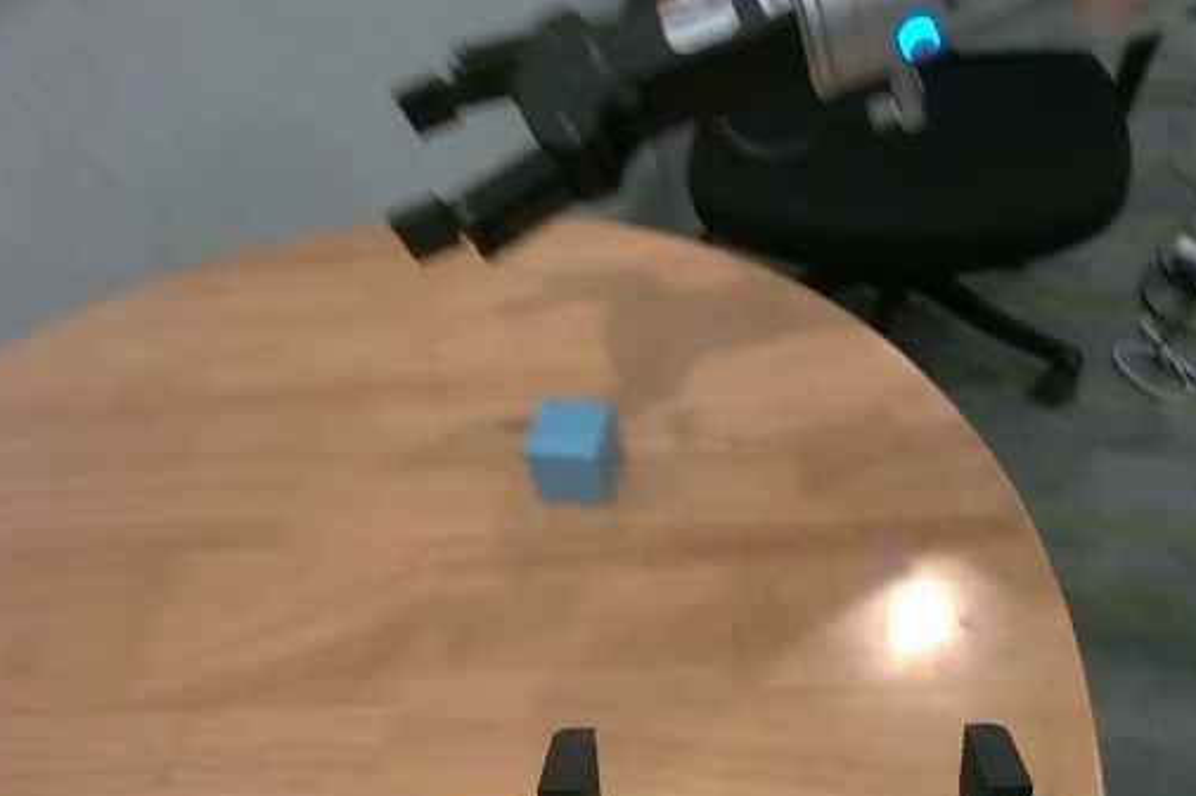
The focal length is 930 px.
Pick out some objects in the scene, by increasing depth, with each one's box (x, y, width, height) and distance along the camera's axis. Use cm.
- blue cube: [523, 400, 100, 107]; 36.0 cm
- black office chair: [689, 38, 467, 367]; 107.6 cm

